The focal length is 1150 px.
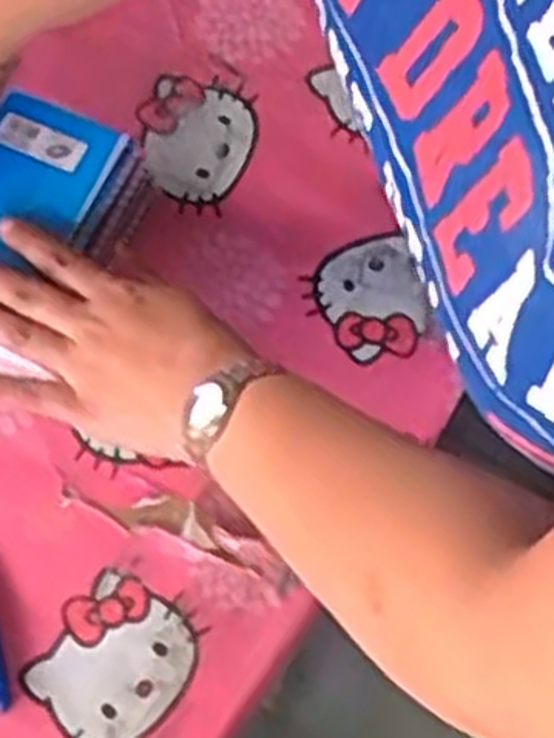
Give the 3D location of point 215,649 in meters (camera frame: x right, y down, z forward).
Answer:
(-0.032, 0.141, 0.603)

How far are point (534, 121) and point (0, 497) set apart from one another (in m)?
0.42

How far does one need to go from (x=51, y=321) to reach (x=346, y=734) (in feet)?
2.85

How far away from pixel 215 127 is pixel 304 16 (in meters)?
0.10

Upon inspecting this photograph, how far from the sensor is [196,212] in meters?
0.67

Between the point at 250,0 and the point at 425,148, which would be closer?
the point at 425,148

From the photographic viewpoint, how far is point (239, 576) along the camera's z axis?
2.009ft

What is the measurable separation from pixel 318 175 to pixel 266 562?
0.752ft

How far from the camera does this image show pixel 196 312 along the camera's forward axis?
57.0cm

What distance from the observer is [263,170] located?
0.69 m

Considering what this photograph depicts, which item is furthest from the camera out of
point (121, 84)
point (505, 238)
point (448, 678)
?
point (121, 84)

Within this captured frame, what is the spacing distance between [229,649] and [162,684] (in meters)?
0.04

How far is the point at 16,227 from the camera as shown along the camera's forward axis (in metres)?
0.60

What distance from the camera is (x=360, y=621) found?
1.347 ft

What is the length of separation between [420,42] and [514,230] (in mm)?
78

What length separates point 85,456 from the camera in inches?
24.80

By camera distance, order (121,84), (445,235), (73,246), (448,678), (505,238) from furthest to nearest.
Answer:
(121,84) → (73,246) → (448,678) → (445,235) → (505,238)

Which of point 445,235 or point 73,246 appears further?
point 73,246

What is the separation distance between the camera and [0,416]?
0.63 m

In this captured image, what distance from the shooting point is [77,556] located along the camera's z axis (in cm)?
61.4

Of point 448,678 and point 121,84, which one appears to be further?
point 121,84

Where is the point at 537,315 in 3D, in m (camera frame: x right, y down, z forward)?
(0.063, -0.013, 0.282)

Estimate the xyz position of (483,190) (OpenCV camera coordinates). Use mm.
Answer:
(55, -48, 307)
